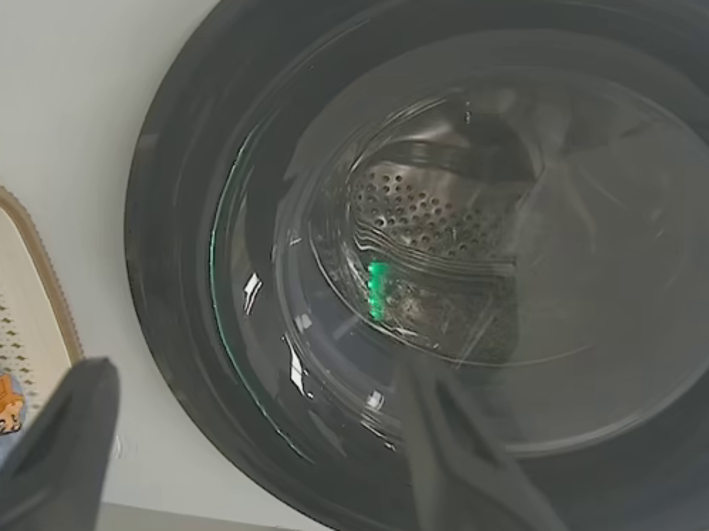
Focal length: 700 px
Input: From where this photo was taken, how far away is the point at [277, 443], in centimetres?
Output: 51.9 cm
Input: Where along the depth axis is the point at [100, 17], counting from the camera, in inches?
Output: 15.3 in
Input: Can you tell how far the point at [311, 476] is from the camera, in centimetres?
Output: 53.0 cm
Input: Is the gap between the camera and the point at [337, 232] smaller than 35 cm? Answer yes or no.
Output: no
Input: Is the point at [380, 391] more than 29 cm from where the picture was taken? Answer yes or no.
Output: yes
